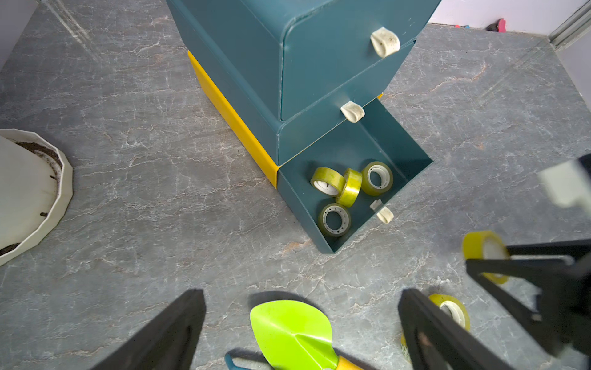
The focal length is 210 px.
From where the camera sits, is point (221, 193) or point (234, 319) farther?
point (221, 193)

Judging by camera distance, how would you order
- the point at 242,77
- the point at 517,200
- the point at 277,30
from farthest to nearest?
the point at 517,200 > the point at 242,77 > the point at 277,30

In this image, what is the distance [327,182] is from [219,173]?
157 millimetres

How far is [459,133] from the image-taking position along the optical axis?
0.382m

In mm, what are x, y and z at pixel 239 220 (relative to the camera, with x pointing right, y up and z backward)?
(-81, -49, -284)

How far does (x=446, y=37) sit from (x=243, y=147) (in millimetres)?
518

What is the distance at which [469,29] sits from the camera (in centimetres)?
49.4

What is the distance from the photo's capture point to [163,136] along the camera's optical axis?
312 millimetres

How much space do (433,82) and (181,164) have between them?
488 mm

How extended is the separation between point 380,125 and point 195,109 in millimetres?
294

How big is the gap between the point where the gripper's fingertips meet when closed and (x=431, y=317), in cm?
5.2

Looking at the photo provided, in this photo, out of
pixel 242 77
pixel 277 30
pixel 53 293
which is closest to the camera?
pixel 277 30

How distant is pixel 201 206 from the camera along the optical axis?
28.5 cm

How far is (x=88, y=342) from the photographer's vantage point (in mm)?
224

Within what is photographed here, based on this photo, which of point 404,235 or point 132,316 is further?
point 404,235

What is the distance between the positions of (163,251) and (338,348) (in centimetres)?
24.2

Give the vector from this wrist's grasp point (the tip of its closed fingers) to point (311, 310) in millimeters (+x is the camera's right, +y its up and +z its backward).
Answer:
(16, -94, -155)

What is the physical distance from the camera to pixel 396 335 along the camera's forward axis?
0.260 metres

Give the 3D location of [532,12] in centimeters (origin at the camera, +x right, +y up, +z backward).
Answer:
(57.7, 39.1, -50.9)

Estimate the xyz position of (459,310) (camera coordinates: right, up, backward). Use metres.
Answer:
(0.205, -0.153, -0.263)

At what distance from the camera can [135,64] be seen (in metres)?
0.349

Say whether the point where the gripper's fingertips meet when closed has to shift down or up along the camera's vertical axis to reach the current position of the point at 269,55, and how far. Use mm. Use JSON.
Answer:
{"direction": "up", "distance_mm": 115}

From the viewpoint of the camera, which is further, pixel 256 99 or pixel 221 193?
pixel 221 193

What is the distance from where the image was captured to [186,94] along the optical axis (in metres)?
0.342

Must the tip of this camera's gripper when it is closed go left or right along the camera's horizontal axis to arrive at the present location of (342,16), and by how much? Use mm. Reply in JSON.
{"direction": "right", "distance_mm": 24}

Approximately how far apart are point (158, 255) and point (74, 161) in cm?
17.6

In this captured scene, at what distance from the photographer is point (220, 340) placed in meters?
0.237
